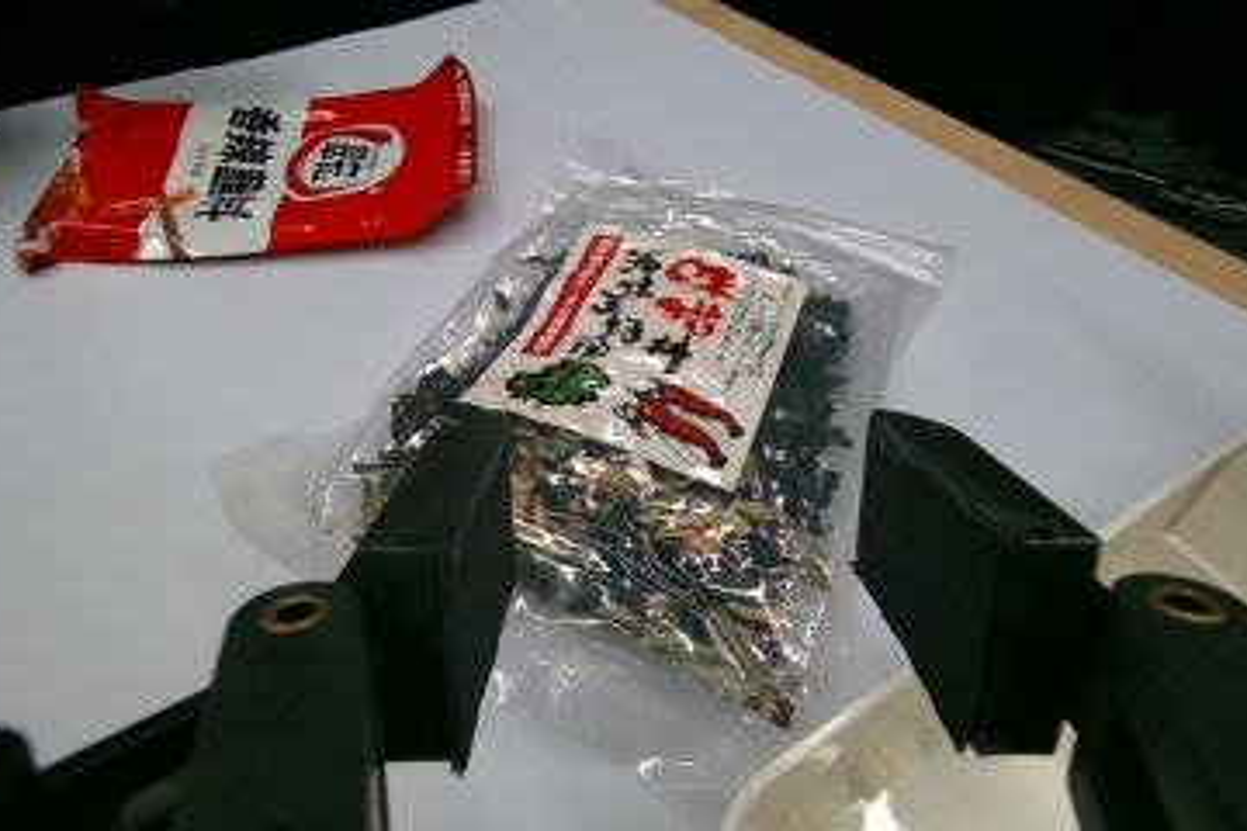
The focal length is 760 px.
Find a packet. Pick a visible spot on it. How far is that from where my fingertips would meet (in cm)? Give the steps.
Where the fingertips would meet: at (682, 459), depth ≈ 11.2 cm
Packet: at (192, 181), depth ≈ 38.1 cm
Forward = object depth - fingertip depth = 38.1 - 11.2 = 26.9 cm
Right of the fingertips ≈ -22.8 cm
Down from the fingertips ≈ -12.6 cm
Straight-line distance = √(forward² + right² + down²) = √(26.9² + (-22.8)² + (-12.6)²) = 37.4 cm
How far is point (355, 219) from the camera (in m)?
0.360
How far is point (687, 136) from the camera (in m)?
0.434
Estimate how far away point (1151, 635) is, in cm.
6.1
